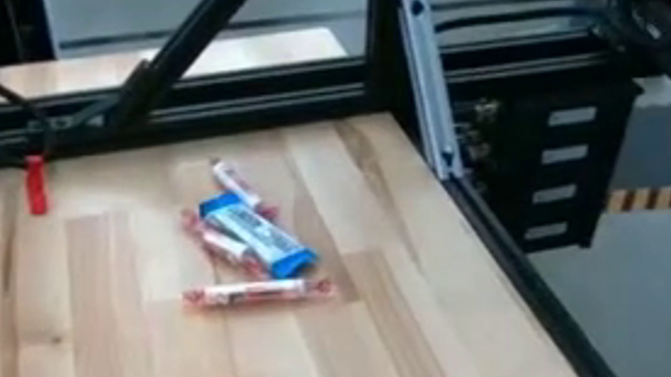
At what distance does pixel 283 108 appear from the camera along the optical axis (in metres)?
0.66

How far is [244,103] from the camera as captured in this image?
0.66 meters

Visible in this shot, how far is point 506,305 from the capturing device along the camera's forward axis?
48.9 centimetres

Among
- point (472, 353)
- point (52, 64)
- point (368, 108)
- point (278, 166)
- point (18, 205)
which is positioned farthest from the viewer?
point (52, 64)

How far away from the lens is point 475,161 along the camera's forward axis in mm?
733

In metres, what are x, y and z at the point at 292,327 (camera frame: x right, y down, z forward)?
(-0.026, 0.083, 0.467)

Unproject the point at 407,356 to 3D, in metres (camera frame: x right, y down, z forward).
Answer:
(0.041, 0.097, 0.450)

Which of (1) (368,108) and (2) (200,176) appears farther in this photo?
(1) (368,108)

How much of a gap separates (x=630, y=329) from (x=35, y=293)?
4.708ft

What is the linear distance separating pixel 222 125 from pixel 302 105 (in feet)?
0.22

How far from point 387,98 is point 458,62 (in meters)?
0.09

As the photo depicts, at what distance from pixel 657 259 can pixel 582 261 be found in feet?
0.57

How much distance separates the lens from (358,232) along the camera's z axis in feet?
1.80

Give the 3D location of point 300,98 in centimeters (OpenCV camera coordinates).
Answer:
(-3.0, -7.3, 67.0)

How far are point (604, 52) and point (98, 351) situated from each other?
52.7cm

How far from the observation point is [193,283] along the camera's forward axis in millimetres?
499

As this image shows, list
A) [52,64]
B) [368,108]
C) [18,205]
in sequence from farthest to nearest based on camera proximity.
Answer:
[52,64] → [368,108] → [18,205]

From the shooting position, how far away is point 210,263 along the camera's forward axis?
513 mm

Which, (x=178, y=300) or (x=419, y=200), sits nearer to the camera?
(x=178, y=300)

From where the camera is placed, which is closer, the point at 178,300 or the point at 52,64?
the point at 178,300

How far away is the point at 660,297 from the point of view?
5.689 ft

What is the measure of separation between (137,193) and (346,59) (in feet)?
0.79

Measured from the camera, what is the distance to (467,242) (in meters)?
0.54
